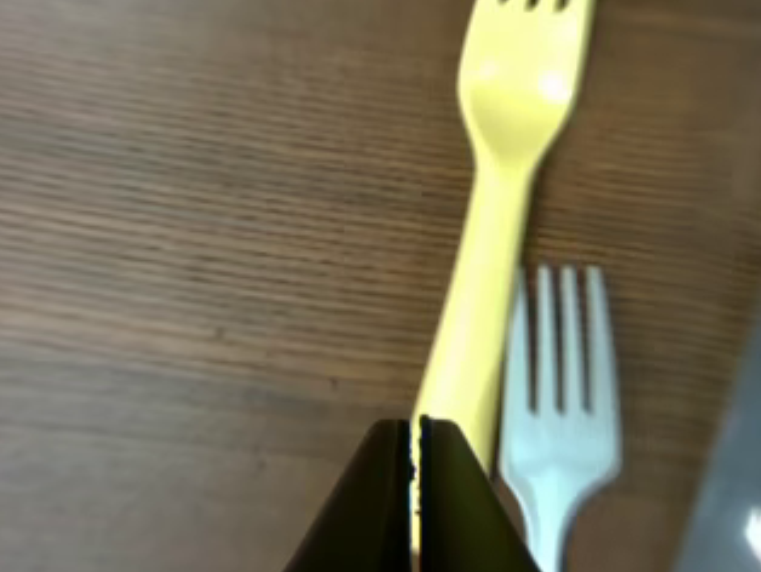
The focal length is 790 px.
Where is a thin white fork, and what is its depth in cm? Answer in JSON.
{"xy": [558, 459], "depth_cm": 18.6}
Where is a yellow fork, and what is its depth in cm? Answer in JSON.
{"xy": [527, 42], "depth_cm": 16.7}
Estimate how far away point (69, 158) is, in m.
0.179
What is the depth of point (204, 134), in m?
0.178
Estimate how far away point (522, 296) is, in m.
0.185
